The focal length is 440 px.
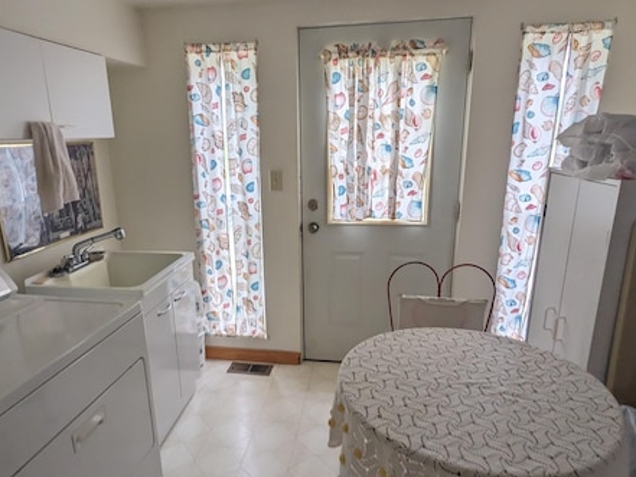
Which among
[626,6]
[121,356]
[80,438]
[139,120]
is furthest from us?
[139,120]

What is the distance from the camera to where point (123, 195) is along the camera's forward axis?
298 cm

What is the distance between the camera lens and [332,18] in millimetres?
2614

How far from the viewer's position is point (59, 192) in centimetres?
187

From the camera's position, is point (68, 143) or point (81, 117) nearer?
point (81, 117)

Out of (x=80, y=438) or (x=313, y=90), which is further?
(x=313, y=90)

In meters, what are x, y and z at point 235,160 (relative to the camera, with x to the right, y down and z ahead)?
(-0.53, -0.49, 2.83)

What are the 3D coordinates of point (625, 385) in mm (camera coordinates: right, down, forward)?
(1092, 530, 1624)

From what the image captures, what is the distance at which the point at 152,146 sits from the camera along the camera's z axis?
9.50 ft

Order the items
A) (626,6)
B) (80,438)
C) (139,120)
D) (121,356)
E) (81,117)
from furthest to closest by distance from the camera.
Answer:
1. (139,120)
2. (626,6)
3. (81,117)
4. (121,356)
5. (80,438)

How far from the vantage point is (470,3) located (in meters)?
2.54

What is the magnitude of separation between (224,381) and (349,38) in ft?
7.44

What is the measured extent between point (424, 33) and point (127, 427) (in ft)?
8.15

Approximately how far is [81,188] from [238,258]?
1045 millimetres

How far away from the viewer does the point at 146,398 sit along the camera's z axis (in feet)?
5.53

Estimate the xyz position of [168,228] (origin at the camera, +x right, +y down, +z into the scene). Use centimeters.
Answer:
(-104, -6, 301)

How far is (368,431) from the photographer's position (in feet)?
3.82

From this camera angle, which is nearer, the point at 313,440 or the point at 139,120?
the point at 313,440

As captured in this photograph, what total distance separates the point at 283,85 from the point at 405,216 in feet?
3.59

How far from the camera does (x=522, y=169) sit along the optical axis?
264cm

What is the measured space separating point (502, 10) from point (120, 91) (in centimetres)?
231

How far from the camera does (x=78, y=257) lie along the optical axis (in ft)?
7.41

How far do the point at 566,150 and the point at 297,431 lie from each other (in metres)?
2.15
